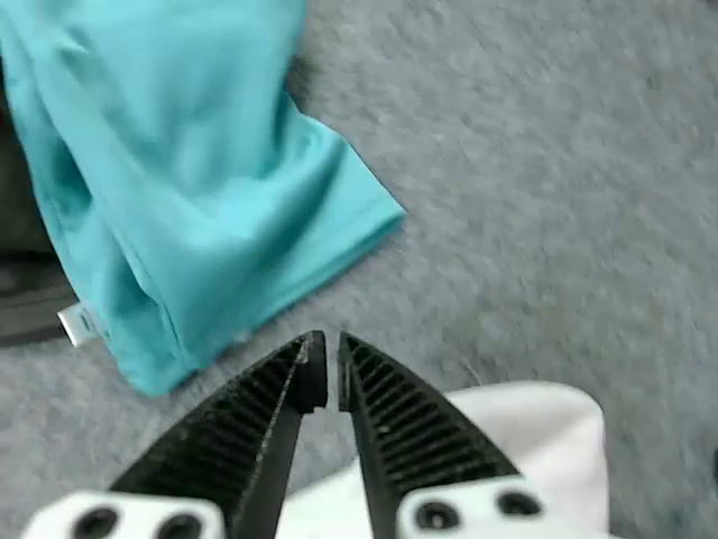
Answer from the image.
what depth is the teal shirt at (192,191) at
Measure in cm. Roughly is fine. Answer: I'd say 22 centimeters.
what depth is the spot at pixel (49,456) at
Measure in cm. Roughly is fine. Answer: I'd say 22 centimeters.
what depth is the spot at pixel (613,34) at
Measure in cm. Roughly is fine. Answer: I'd say 29 centimeters.
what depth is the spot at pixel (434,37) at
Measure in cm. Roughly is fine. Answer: I'd say 28 centimeters.
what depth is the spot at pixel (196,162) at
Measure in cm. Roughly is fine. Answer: I'd say 22 centimeters.
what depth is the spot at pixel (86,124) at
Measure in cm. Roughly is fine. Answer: I'd say 19 centimeters.
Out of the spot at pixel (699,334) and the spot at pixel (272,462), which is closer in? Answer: The spot at pixel (272,462) sits closer.
